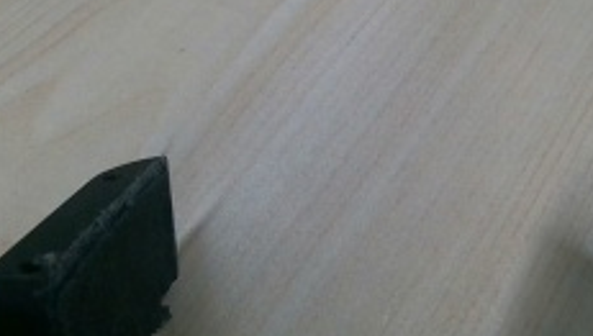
Comparing how far point (x=409, y=91) and point (x=78, y=232) are from the camera, the nearer is point (x=78, y=232).
Point (x=404, y=262) lies at roughly 10.2 centimetres from the camera.
Measured from the camera, point (x=275, y=311) is 10.1 centimetres away.
The distance from the camera to point (x=476, y=129) is 11.3 centimetres.
